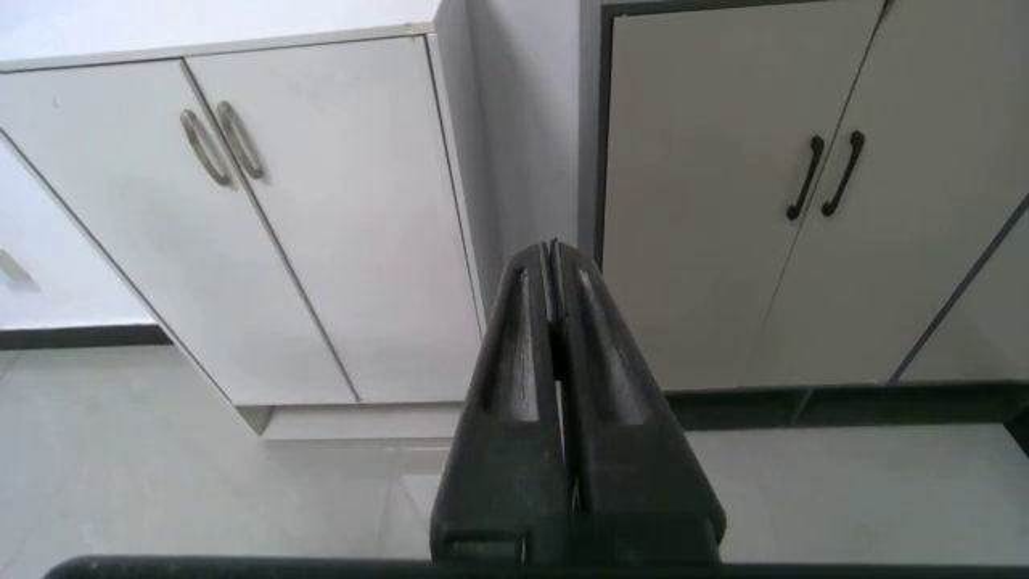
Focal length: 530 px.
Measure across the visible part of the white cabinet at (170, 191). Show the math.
Physical span ≈ 67.2 cm
Edge pixels: (69, 70), (347, 402)
Apparent span = sqrt((347 - 69)^2 + (402 - 70)^2) = 433 px
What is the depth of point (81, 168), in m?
0.655
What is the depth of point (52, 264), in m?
1.212
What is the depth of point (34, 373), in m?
1.360
